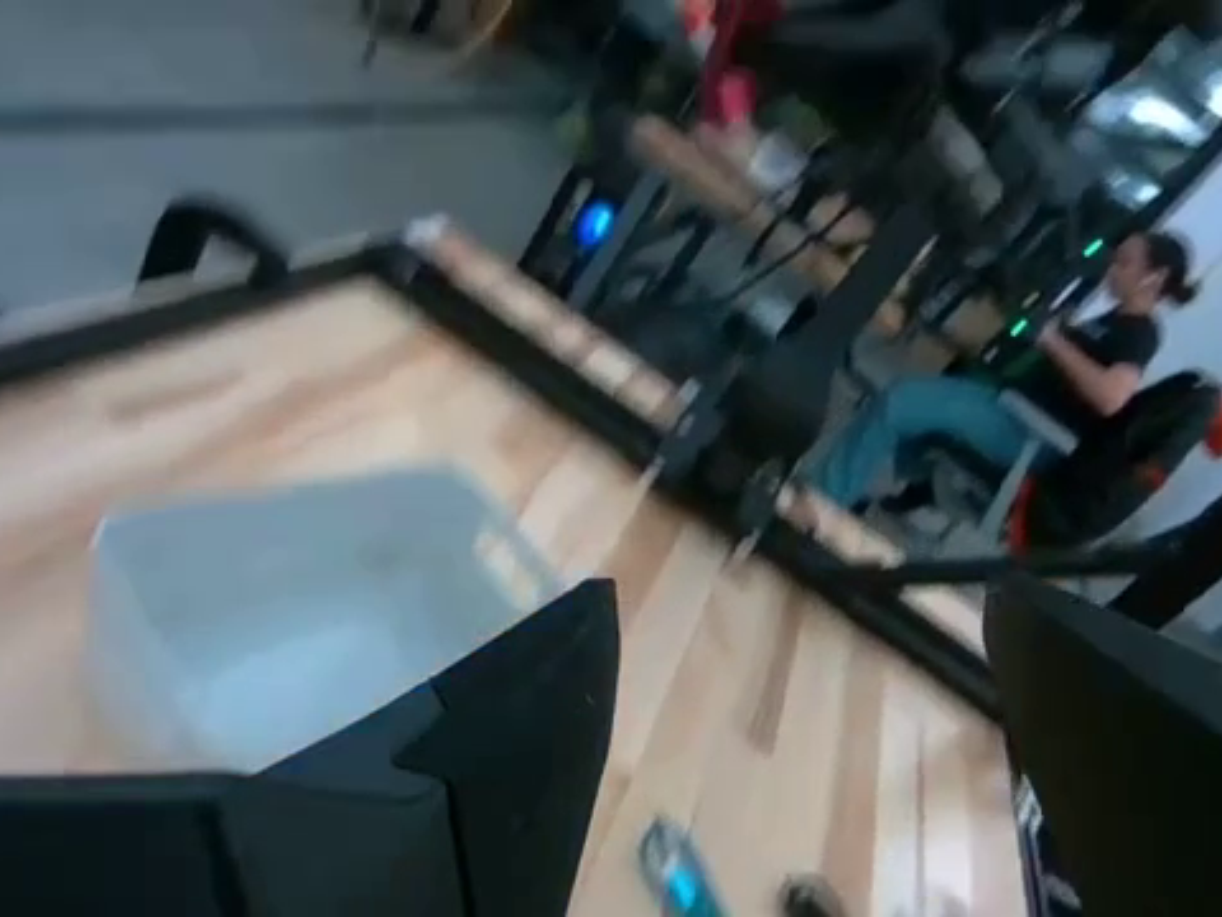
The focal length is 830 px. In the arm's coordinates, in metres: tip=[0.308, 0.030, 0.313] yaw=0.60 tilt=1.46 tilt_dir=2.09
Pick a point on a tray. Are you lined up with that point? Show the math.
Tray: pixel (309, 612)
Spot straight below the gripper: below the image
Error right in the image ≈ -0.078 m
Error up in the image ≈ 0.267 m
Image right, in the arm's axes = (cos(yaw), sin(yaw)) = (cos(0.60), sin(0.60)) = (0.825, 0.565)
Image up, in the arm's axes = (-sin(yaw), cos(yaw)) = (-0.565, 0.825)
Move = error right * image right + error up * image up = -0.078 * (0.825, 0.565) + 0.267 * (-0.565, 0.825) = (-0.215, 0.176) m
Goal = tip + move = (0.308, 0.030) + (-0.215, 0.176) = (0.093, 0.206) m
Length of the move = sqrt((-0.215)^2 + 0.176^2) = 0.278 m
Lined up (within 0.02 m)? 0.278 >= 0.02, so no
